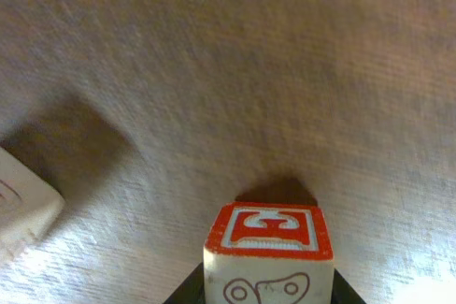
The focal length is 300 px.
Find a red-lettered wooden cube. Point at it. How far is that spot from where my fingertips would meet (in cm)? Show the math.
Where the fingertips would meet: at (263, 278), depth ≈ 9.5 cm
Red-lettered wooden cube: at (268, 253), depth ≈ 6.9 cm
Forward = object depth − fingertip depth = 6.9 − 9.5 = -2.6 cm
Right of the fingertips ≈ 0.1 cm
Down from the fingertips ≈ -1.5 cm
Straight-line distance = √(forward² + right² + down²) = √((-2.6)² + 0.1² + (-1.5)²) = 3.0 cm
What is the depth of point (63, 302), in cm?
11.3
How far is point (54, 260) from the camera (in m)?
0.109
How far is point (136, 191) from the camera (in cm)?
9.8
